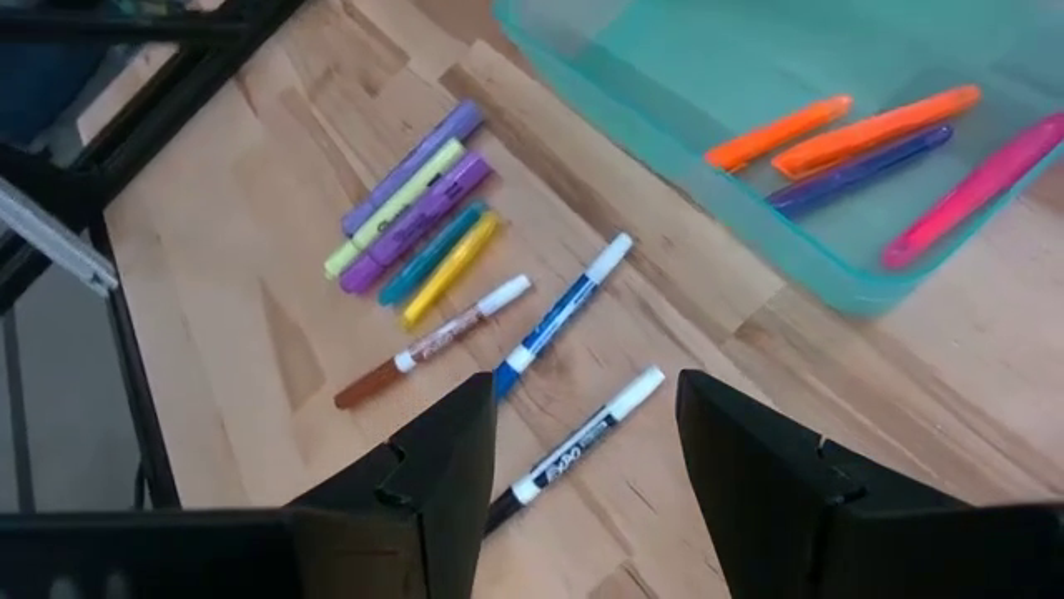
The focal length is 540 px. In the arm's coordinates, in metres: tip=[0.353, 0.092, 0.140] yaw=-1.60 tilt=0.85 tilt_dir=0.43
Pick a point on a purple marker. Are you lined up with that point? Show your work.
Purple marker: pixel (456, 127)
Going straight down, the gripper lands at: (724, 457)
Gap right in the image ≈ -0.137 m
Gap up in the image ≈ 0.208 m
Image right, in the arm's axes = (cos(yaw), sin(yaw)) = (cos(-1.60), sin(-1.60)) = (-0.029, -1.000)
Image up, in the arm's axes = (-sin(yaw), cos(yaw)) = (1.000, -0.029)
Move = gap right × image right + gap up × image up = -0.137 × (-0.029, -1.000) + 0.208 × (1.000, -0.029) = (0.212, 0.131) m
Goal = tip + move = (0.353, 0.092) + (0.212, 0.131) = (0.565, 0.223) m
Length of the move = √(0.212² + 0.131²) = 0.249 m
Lined up (within 0.02 m)? 0.249 ≥ 0.02, so no
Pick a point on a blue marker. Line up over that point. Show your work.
Blue marker: pixel (526, 351)
Going straight down, the gripper lands at: (724, 457)
Gap right in the image ≈ -0.089 m
Gap up in the image ≈ 0.054 m
Image right, in the arm's axes = (cos(yaw), sin(yaw)) = (cos(-1.60), sin(-1.60)) = (-0.029, -1.000)
Image up, in the arm's axes = (-sin(yaw), cos(yaw)) = (1.000, -0.029)
Move = gap right × image right + gap up × image up = -0.089 × (-0.029, -1.000) + 0.054 × (1.000, -0.029) = (0.057, 0.087) m
Goal = tip + move = (0.353, 0.092) + (0.057, 0.087) = (0.410, 0.179) m
Length of the move = √(0.057² + 0.087²) = 0.104 m
Lined up already (within 0.02 m)? 0.104 ≥ 0.02, so no
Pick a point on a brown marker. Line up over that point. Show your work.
Brown marker: pixel (459, 325)
Going straight down, the gripper lands at: (724, 457)
Gap right in the image ≈ -0.130 m
Gap up in the image ≈ 0.075 m
Image right, in the arm's axes = (cos(yaw), sin(yaw)) = (cos(-1.60), sin(-1.60)) = (-0.029, -1.000)
Image up, in the arm's axes = (-sin(yaw), cos(yaw)) = (1.000, -0.029)
Move = gap right × image right + gap up × image up = -0.130 × (-0.029, -1.000) + 0.075 × (1.000, -0.029) = (0.079, 0.128) m
Goal = tip + move = (0.353, 0.092) + (0.079, 0.128) = (0.432, 0.220) m
Length of the move = √(0.079² + 0.128²) = 0.150 m
Lined up already (within 0.02 m)? 0.150 ≥ 0.02, so no
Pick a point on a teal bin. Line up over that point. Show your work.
Teal bin: pixel (677, 72)
Going straight down, the gripper lands at: (724, 457)
Gap right in the image ≈ 0.000 m
Gap up in the image ≈ 0.213 m
Image right, in the arm's axes = (cos(yaw), sin(yaw)) = (cos(-1.60), sin(-1.60)) = (-0.029, -1.000)
Image up, in the arm's axes = (-sin(yaw), cos(yaw)) = (1.000, -0.029)
Move = gap right × image right + gap up × image up = 0.000 × (-0.029, -1.000) + 0.213 × (1.000, -0.029) = (0.213, -0.006) m
Goal = tip + move = (0.353, 0.092) + (0.213, -0.006) = (0.566, 0.086) m
Length of the move = √(0.213² + (-0.006)²) = 0.213 m
Lined up already (within 0.02 m)? 0.213 ≥ 0.02, so no
